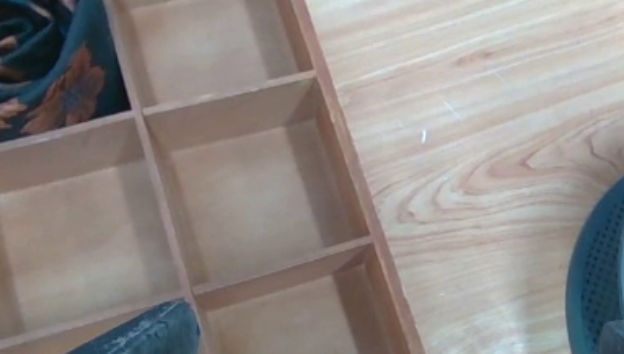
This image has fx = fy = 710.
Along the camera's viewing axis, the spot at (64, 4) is 32.6 cm out.
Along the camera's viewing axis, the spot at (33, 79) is 34.0 cm out.
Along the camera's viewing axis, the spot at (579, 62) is 39.8 cm out.
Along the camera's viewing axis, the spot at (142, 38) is 39.2 cm out.
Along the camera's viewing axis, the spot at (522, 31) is 40.4 cm out.
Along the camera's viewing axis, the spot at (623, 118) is 38.7 cm out.
